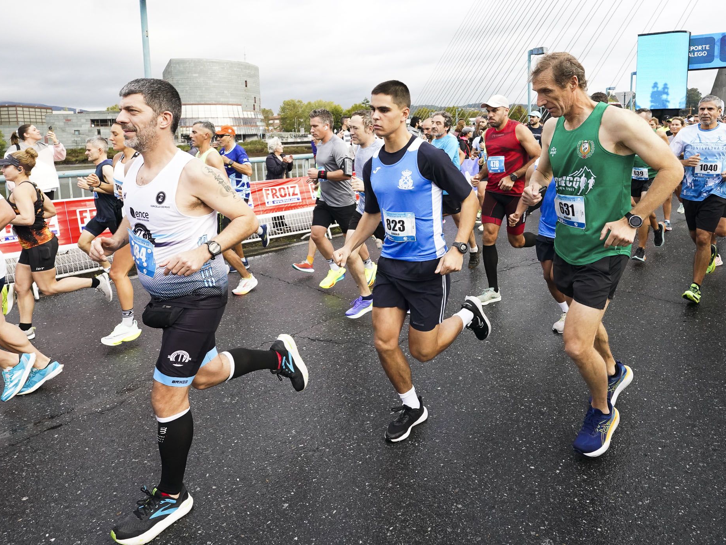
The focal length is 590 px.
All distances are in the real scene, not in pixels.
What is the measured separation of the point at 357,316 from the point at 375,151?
1.62m

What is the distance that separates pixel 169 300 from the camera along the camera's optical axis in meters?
2.77

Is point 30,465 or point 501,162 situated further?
point 501,162

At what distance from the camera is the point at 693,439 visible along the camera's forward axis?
10.3ft

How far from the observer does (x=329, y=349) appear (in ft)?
15.8

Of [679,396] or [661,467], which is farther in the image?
[679,396]

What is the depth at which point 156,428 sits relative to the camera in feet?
11.8

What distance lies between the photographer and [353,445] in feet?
10.7

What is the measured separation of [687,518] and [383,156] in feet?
7.70

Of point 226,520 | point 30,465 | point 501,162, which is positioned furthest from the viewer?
point 501,162

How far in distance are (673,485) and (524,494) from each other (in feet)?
2.36

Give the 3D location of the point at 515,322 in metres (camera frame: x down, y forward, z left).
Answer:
(0.45, 5.31, -1.40)

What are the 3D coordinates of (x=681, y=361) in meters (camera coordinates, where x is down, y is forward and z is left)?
(0.66, 4.26, -2.36)

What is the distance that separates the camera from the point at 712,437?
317 cm

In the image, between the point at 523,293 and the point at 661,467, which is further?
the point at 523,293

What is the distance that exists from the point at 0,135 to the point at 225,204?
76.8 meters

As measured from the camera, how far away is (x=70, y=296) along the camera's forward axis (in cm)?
667

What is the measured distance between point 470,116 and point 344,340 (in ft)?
175

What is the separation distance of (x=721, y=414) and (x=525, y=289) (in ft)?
10.2

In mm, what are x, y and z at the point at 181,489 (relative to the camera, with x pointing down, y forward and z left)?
(989, 2713, 823)

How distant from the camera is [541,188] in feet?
11.8

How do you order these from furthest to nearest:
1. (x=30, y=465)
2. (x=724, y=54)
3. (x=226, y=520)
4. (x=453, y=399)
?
(x=724, y=54) → (x=453, y=399) → (x=30, y=465) → (x=226, y=520)

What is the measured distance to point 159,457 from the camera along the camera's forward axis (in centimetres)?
329
